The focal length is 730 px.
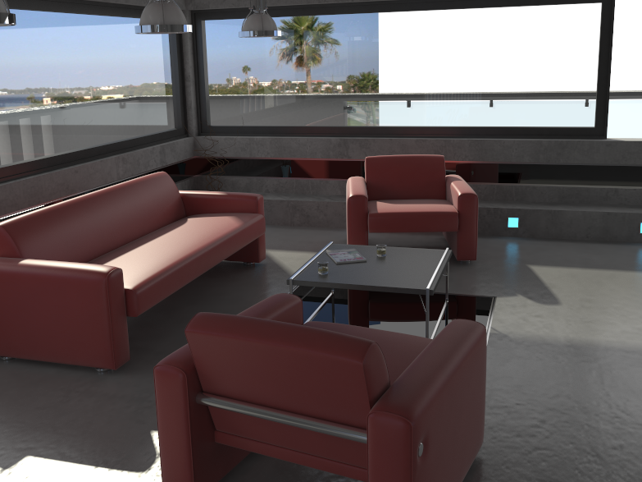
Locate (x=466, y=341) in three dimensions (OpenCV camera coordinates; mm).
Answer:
(640, 438, 3220)

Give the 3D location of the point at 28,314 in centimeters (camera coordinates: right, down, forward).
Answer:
(-184, 46, 457)

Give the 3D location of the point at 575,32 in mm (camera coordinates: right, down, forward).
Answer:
(2629, -2155, 7492)

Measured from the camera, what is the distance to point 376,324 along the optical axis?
527 cm

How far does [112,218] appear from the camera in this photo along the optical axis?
571 centimetres

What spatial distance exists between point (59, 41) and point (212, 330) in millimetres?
4641

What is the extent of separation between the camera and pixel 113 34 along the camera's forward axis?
7.32 meters

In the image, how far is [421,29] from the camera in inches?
312

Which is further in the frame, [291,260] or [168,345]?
[291,260]

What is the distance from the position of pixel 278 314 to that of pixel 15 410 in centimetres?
167

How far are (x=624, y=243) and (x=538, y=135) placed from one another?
56.3 inches

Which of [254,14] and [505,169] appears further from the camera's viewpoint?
[505,169]

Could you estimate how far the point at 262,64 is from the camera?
8.55m

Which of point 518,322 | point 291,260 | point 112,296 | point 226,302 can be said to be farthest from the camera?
point 291,260

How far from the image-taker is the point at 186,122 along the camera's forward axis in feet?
28.8

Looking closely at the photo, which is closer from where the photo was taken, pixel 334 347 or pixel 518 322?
pixel 334 347

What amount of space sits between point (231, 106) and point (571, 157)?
3.97 meters

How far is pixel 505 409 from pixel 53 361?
9.10ft

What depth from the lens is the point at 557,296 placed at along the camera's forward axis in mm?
5765

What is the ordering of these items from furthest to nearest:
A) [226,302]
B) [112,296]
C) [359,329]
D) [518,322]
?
1. [226,302]
2. [518,322]
3. [112,296]
4. [359,329]

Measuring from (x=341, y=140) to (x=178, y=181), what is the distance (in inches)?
77.8

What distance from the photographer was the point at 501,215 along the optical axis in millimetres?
7607

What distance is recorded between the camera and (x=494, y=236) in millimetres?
7663
